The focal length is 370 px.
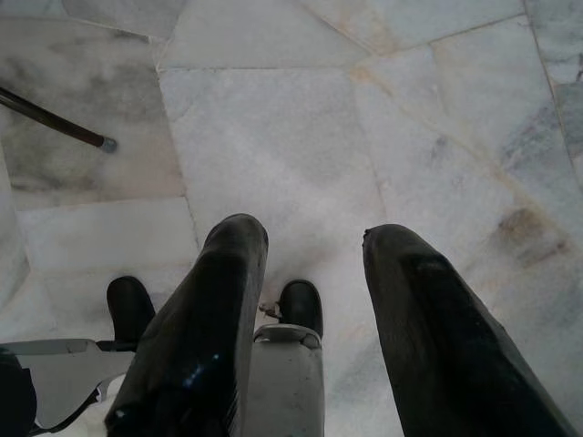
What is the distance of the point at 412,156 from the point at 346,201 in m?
0.139

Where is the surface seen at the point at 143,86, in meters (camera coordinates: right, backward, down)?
(-0.261, -0.650, -0.228)

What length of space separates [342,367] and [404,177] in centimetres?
34.7

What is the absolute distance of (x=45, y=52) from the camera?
65.4cm

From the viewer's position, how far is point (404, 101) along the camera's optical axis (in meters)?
0.640

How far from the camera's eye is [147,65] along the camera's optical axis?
0.648 meters

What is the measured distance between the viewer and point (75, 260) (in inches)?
25.81

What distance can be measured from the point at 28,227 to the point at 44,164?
0.116 meters

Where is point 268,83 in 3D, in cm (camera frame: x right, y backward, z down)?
(-4.0, -64.5, -23.1)

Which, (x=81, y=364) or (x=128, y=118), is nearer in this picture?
(x=81, y=364)

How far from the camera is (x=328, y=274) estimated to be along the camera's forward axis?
64.6 cm

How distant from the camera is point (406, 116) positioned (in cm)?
64.0

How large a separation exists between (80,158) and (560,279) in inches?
34.37

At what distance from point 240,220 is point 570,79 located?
0.770 metres

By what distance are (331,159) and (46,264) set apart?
1.775 feet

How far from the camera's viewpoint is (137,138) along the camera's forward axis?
0.651m

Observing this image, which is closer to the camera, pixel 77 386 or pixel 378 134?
pixel 77 386

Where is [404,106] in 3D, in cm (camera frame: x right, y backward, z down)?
(19.7, -64.0, -18.8)

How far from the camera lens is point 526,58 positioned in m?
0.640

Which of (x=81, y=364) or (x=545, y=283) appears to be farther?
(x=545, y=283)

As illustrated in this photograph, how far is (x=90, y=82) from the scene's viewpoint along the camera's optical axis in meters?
0.652
